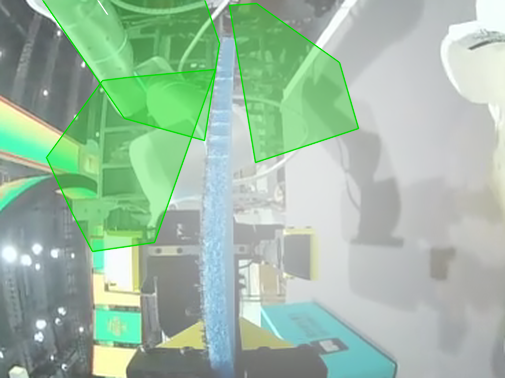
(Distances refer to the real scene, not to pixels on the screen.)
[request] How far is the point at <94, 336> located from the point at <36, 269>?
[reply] Approx. 247 cm
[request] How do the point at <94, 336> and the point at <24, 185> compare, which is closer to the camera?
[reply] The point at <24, 185>
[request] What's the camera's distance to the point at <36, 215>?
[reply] Approx. 464 cm
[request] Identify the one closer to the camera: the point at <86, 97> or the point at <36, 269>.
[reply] The point at <36, 269>
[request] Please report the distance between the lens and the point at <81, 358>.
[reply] Approx. 534 cm
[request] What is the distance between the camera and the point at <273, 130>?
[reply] Approx. 281 cm
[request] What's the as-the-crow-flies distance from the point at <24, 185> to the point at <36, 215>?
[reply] Approx. 93 cm
